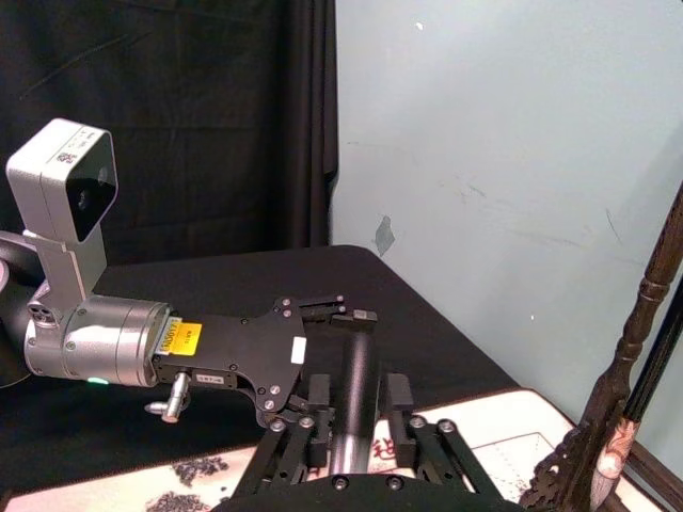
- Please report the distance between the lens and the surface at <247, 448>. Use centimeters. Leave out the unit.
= 36.3
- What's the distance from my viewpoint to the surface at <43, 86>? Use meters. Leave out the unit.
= 0.678
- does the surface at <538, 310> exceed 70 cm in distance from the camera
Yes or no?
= No
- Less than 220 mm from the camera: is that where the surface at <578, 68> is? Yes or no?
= No
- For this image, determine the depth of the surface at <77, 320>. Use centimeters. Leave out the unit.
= 26.2
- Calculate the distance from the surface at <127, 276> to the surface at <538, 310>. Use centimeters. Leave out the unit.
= 57.8
